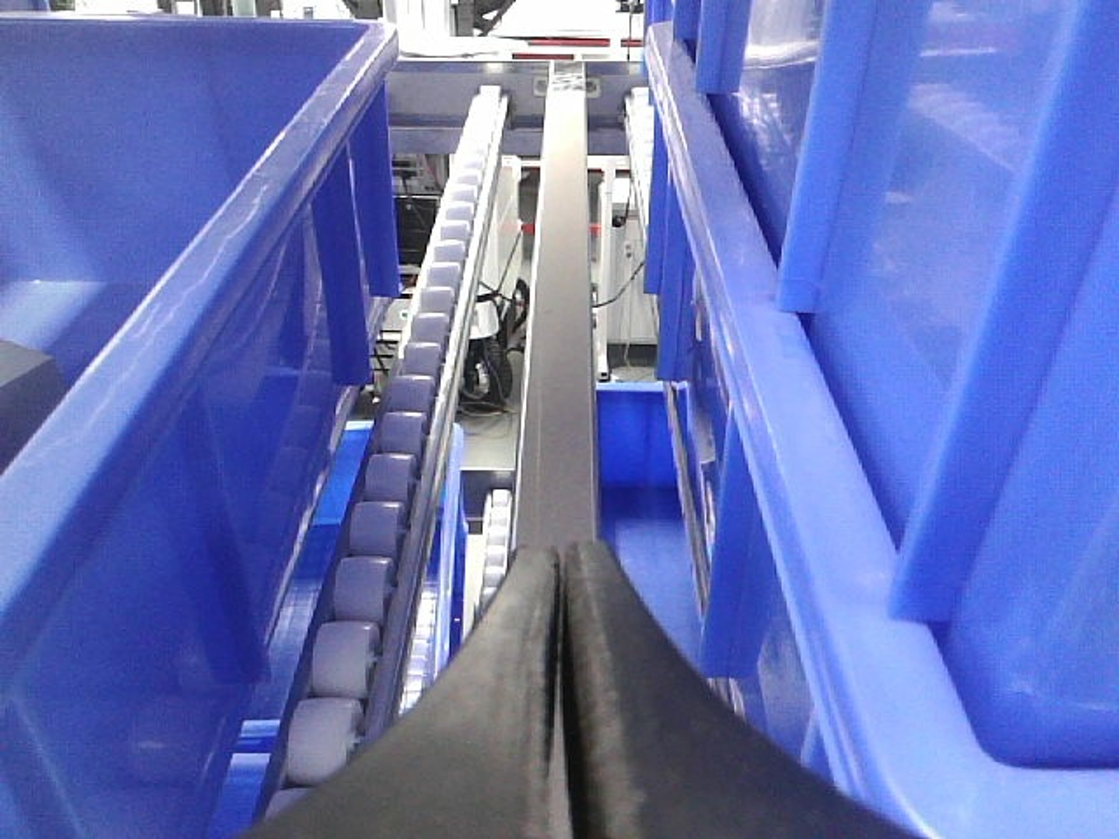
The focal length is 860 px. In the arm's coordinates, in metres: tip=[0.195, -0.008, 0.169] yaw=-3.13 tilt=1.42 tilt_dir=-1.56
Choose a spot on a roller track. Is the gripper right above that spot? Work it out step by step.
Roller track: at (404, 474)
Going straight down, the gripper lands at: (556, 696)
Error right in the image ≈ -0.072 m
Error up in the image ≈ 0.271 m
Image right, in the arm's axes = (cos(yaw), sin(yaw)) = (cos(-3.13), sin(-3.13)) = (-1.000, -0.012)
Image up, in the arm's axes = (-sin(yaw), cos(yaw)) = (0.012, -1.000)
Move = error right * image right + error up * image up = -0.072 * (-1.000, -0.012) + 0.271 * (0.012, -1.000) = (0.075, -0.270) m
New position = tip + move = (0.195, -0.008) + (0.075, -0.270) = (0.270, -0.278) m
Length of the move = sqrt(0.075^2 + (-0.270)^2) = 0.280 m
Lined up (within 0.02 m)? 0.280 >= 0.02, so no
